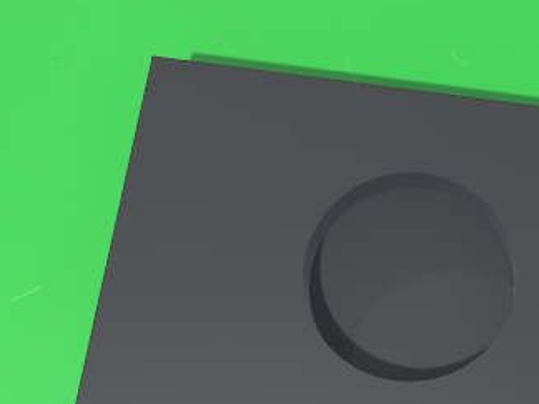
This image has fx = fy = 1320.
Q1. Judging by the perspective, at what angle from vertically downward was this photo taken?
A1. Around 17°.

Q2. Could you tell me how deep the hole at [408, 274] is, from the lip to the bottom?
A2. Around 1 centimeter.

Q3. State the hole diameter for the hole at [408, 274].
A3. Around 4 centimeters.

